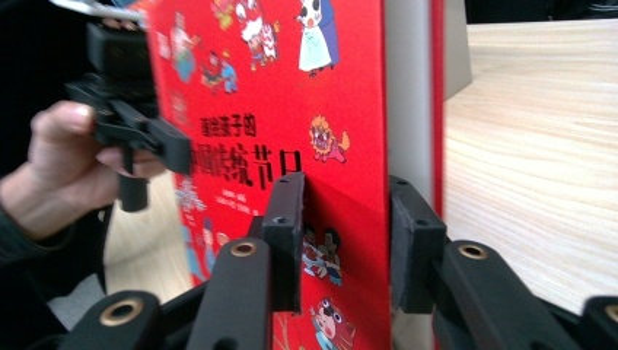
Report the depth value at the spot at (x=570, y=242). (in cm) 19.9
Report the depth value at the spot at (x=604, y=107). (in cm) 26.1
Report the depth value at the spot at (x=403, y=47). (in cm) 8.6
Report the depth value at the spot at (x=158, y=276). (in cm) 33.7
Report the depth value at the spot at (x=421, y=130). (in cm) 9.4
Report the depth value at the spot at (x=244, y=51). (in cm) 12.9
